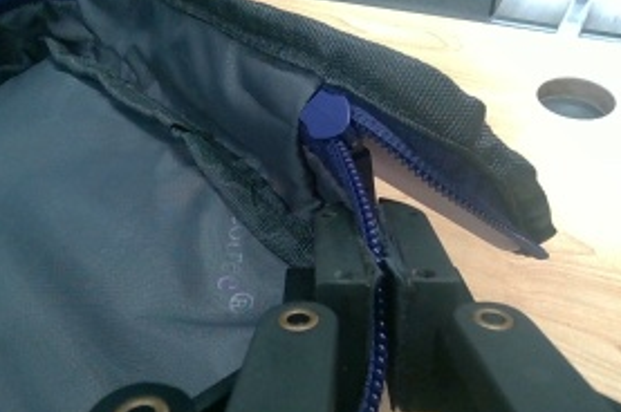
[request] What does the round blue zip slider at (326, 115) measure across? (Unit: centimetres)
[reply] The round blue zip slider at (326, 115): about 1.2 cm.
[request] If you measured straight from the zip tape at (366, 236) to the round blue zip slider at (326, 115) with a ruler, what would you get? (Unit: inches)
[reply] About 1.5 in.
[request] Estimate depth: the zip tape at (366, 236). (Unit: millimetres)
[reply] I'd say 96 mm.
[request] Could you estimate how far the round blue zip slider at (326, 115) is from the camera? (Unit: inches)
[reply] That's 4.7 in.
